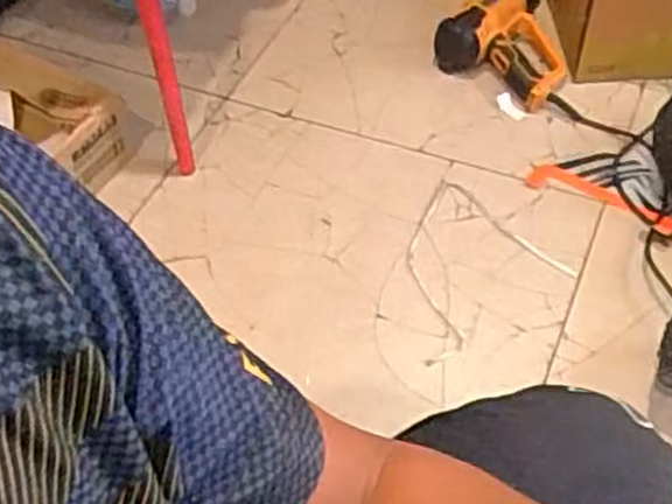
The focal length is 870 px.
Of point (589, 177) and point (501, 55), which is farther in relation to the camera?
point (501, 55)

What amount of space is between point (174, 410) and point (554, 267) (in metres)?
0.905

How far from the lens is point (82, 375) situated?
25.9cm

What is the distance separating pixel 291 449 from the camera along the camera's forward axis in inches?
13.11

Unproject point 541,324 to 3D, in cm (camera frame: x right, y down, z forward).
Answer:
(25.6, 9.1, 107.7)

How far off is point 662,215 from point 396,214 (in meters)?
0.363

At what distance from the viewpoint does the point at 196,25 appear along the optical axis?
57.50 inches

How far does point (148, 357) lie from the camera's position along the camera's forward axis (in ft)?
0.951

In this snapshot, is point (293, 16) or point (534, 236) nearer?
point (534, 236)

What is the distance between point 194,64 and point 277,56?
0.441 ft

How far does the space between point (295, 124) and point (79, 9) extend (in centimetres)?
45.1

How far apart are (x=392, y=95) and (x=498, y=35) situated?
192 mm

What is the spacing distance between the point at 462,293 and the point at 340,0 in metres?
0.651

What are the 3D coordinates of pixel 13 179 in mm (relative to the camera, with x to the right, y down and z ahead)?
(-96, -22, 263)

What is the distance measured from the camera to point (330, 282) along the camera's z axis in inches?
45.02

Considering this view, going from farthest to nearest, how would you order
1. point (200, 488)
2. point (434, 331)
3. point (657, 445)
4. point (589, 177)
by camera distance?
point (589, 177) > point (434, 331) > point (657, 445) > point (200, 488)

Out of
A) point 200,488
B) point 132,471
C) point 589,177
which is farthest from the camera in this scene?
point 589,177

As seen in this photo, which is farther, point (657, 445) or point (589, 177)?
point (589, 177)

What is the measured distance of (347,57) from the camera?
1.427 meters

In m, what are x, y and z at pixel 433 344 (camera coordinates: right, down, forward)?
(0.120, 0.114, 1.067)

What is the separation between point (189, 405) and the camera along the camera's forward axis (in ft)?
0.999

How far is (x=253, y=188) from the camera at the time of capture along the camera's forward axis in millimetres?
1252

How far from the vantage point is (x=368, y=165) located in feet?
4.204
